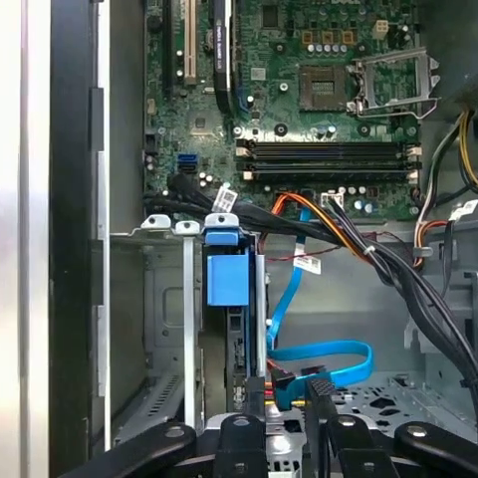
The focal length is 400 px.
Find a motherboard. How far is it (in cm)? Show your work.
Pixel: (276, 97)
Opposite edges: (146, 108), (420, 111)
Span in the image = √((420 − 146)² + (111 − 108)²) = 274 px
Real span ≈ 23.9 cm
Distance = focal length × real span ÷ span in the image = 400 × 23.9 ÷ 274 = 34.9 cm
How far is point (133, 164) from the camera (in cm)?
30.8
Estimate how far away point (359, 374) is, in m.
0.205
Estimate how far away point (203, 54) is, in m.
0.350
